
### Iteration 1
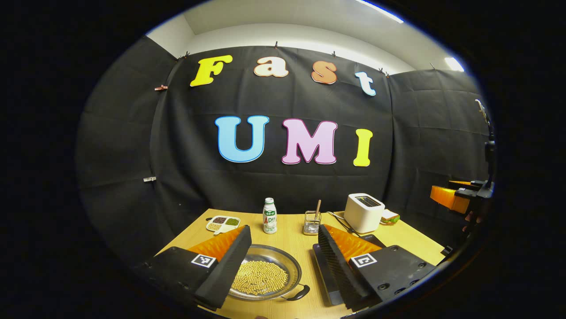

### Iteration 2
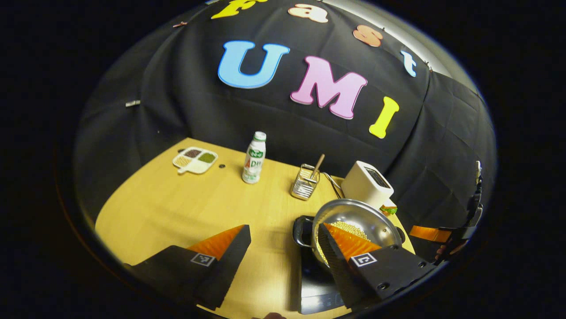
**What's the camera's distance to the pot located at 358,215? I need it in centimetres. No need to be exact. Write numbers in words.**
thirty-five centimetres

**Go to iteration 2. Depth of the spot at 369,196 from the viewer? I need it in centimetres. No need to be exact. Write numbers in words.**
forty-one centimetres

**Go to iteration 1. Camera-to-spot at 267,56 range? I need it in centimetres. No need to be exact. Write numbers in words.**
seventy-three centimetres

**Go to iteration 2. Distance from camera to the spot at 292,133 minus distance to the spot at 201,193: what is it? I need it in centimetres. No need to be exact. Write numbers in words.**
thirty-three centimetres

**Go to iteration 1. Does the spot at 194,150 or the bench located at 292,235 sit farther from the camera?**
the spot at 194,150

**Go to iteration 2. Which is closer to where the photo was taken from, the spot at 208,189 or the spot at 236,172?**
the spot at 208,189

